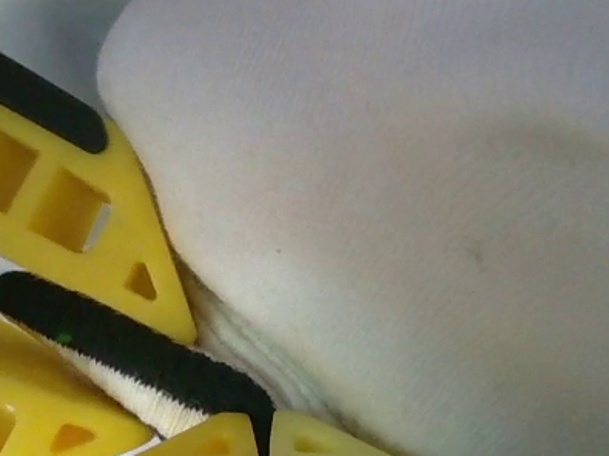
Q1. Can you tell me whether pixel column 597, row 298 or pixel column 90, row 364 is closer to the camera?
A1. pixel column 597, row 298

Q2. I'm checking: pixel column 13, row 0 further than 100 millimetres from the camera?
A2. yes

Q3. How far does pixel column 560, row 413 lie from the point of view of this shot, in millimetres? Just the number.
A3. 72

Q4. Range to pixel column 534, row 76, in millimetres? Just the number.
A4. 63

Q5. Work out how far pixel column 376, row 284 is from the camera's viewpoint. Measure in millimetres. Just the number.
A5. 80

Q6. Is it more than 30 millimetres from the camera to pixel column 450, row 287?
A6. yes

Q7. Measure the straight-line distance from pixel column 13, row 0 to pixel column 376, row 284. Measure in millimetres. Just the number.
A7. 126

